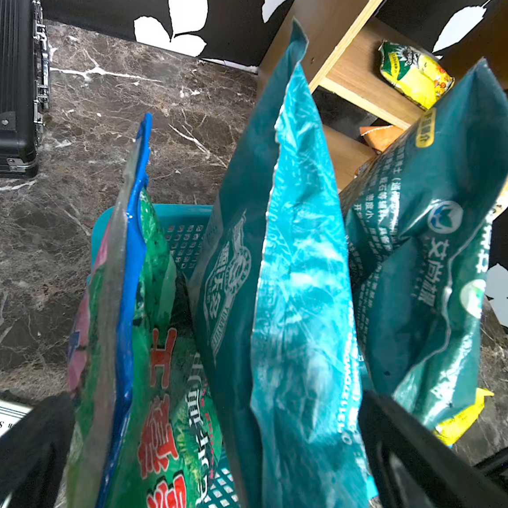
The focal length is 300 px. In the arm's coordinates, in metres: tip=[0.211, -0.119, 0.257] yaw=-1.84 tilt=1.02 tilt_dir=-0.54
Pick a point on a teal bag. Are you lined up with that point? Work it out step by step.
Teal bag: at (271, 292)
Going straight down, the gripper lands at: (162, 409)
Error right in the picture ≈ 0.021 m
Error up in the picture ≈ 0.038 m
Picture right, in the arm's axes = (cos(yaw), sin(yaw)) = (cos(-1.84), sin(-1.84)) = (-0.266, -0.964)
Picture up, in the arm's axes = (-sin(yaw), cos(yaw)) = (0.964, -0.266)
Move = error right × picture right + error up × picture up = 0.021 × (-0.266, -0.964) + 0.038 × (0.964, -0.266) = (0.031, -0.030) m
Target = tip + move = (0.211, -0.119) + (0.031, -0.030) = (0.242, -0.149) m
Distance to move = √(0.031² + (-0.030)²) = 0.043 m
Lined up (within 0.02 m)? 0.043 ≥ 0.02, so no
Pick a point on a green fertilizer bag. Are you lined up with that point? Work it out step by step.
Green fertilizer bag: at (418, 205)
Going straight down, the gripper lands at: (162, 409)
Error right in the picture ≈ 0.129 m
Error up in the picture ≈ 0.101 m
Picture right, in the arm's axes = (cos(yaw), sin(yaw)) = (cos(-1.84), sin(-1.84)) = (-0.266, -0.964)
Picture up, in the arm's axes = (-sin(yaw), cos(yaw)) = (0.964, -0.266)
Move = error right × picture right + error up × picture up = 0.129 × (-0.266, -0.964) + 0.101 × (0.964, -0.266) = (0.063, -0.151) m
Target = tip + move = (0.211, -0.119) + (0.063, -0.151) = (0.274, -0.270) m
Distance to move = √(0.063² + (-0.151)²) = 0.164 m
Lined up (within 0.02 m)? 0.164 ≥ 0.02, so no
